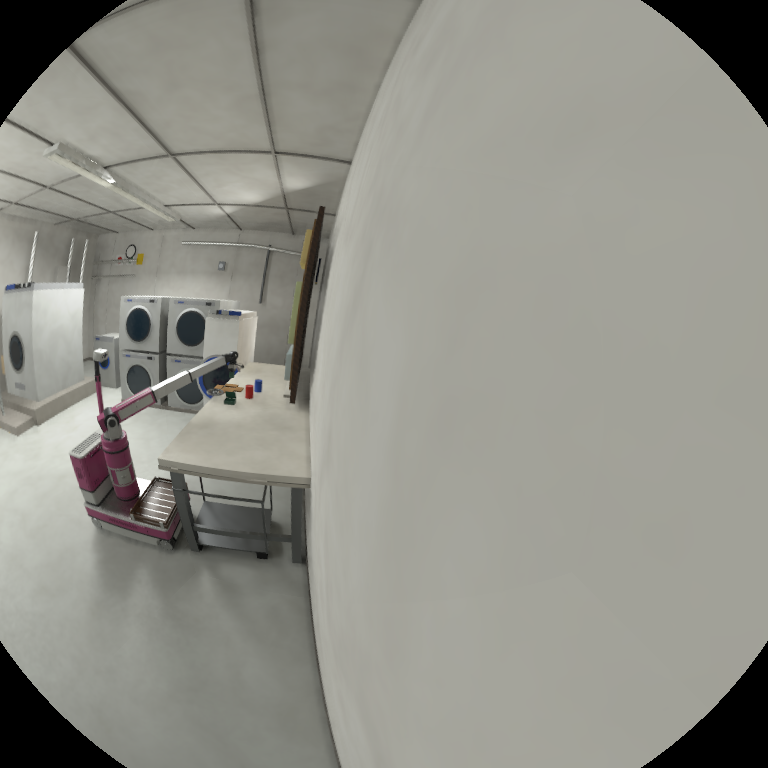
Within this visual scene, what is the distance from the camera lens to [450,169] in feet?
0.56

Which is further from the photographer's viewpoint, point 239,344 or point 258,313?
point 258,313

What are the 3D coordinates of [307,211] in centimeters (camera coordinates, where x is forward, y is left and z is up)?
(368.4, 120.1, 270.9)

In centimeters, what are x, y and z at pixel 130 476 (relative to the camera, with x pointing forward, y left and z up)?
(136.3, 186.2, -68.0)

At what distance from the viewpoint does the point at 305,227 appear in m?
4.67

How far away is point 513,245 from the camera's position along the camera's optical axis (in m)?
0.11

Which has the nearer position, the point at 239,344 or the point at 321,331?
the point at 321,331

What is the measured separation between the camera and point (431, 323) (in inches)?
7.56

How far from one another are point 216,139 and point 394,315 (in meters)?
2.98

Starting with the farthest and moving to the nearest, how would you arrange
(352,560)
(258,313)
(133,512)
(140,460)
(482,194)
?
(258,313) → (140,460) → (133,512) → (352,560) → (482,194)

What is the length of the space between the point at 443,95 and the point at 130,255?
7.72 meters

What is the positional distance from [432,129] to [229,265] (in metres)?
6.34

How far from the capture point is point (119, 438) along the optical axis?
1285 mm

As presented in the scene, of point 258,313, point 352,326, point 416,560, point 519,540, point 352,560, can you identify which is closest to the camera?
point 519,540

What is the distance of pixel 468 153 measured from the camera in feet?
0.48

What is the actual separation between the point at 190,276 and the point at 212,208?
2050mm

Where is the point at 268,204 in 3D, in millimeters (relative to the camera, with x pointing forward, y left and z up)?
(3439, 1791, 2783)

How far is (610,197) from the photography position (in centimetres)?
5.6

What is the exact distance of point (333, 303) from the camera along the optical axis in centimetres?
111.5

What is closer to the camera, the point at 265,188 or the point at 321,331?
the point at 321,331

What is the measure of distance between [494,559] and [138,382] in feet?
16.27

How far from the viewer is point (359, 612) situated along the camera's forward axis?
290mm

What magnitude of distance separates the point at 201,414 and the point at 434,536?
2.27 meters
